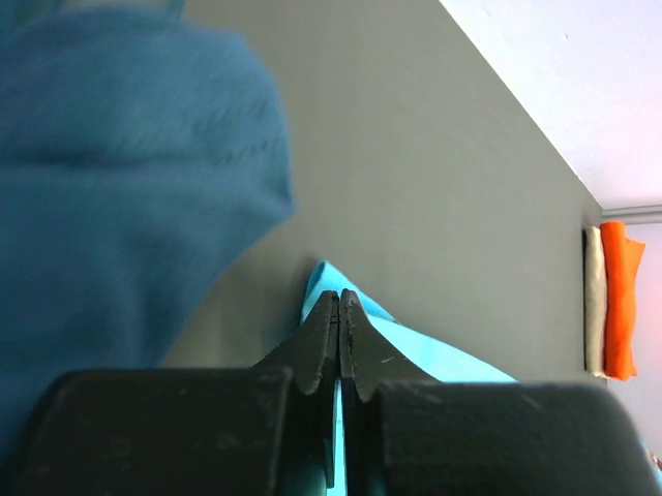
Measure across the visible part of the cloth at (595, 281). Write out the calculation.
Real span ≈ 23.1 cm
Endpoints: (595, 227), (595, 375)
Apparent span = 375 − 227 = 148 px
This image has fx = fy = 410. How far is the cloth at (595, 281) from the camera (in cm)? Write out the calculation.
Depth = focal length × real span ÷ apparent span = 410 × 23.1 ÷ 148 = 64.0 cm
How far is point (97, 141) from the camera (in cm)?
11.2
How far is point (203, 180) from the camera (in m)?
0.137
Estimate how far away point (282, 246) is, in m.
0.175
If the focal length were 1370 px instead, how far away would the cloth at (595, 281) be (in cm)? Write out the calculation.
Depth = focal length × real span ÷ apparent span = 1370 × 23.1 ÷ 148 = 213.8 cm
